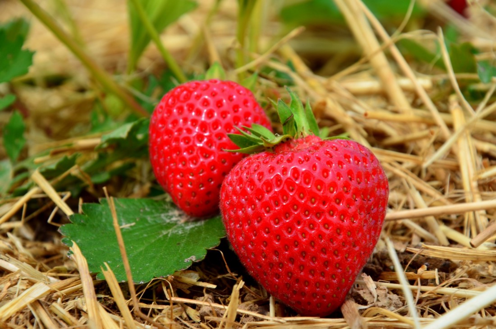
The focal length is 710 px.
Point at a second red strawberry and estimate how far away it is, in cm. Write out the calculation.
Location: (199, 140)
Edge pixels: (176, 204), (221, 80)
Apparent span = sqrt((221 - 176)^2 + (204 - 80)^2) = 132 px
Physical span: about 3.2 cm
Depth = focal length * physical span / apparent span = 710 * 3.2 / 132 = 17.2 cm
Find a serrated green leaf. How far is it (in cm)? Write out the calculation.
Location: (142, 237)
Edge pixels: (60, 230), (219, 240)
Apparent span = sqrt((219 - 60)^2 + (240 - 230)^2) = 159 px
Physical span: about 3.8 cm
Depth = focal length * physical span / apparent span = 710 * 3.8 / 159 = 17.0 cm
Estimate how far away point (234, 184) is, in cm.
15.4
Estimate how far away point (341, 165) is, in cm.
14.9
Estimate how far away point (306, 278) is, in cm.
14.9
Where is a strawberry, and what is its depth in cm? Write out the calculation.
Location: (303, 210)
Edge pixels: (289, 91), (317, 314)
Apparent span = sqrt((317 - 289)^2 + (314 - 91)^2) = 225 px
Physical span: about 4.7 cm
Depth = focal length * physical span / apparent span = 710 * 4.7 / 225 = 14.8 cm
